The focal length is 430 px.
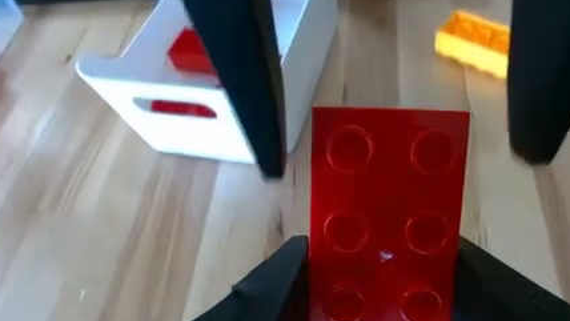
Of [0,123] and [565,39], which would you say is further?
[0,123]

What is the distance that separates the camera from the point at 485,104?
12.43 inches

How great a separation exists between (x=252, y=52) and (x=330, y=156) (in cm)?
2.5

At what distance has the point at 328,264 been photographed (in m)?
0.091

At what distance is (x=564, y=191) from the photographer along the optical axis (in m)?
0.261

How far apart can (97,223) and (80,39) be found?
234 millimetres

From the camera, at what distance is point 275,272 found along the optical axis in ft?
0.268

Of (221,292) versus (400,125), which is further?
(221,292)

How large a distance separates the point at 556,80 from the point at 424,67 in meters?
0.295

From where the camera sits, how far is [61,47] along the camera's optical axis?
18.48 inches

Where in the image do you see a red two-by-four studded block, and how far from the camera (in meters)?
[386, 233], 0.088 meters

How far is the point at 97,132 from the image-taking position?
0.383 metres

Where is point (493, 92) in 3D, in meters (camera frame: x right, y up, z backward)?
(0.162, 0.053, -0.321)

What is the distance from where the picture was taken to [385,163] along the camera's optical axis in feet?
0.283

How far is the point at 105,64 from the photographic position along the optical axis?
0.320m

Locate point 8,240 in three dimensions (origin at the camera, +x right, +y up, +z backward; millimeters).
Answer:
(-199, -59, -334)

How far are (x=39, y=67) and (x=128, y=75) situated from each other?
173 mm
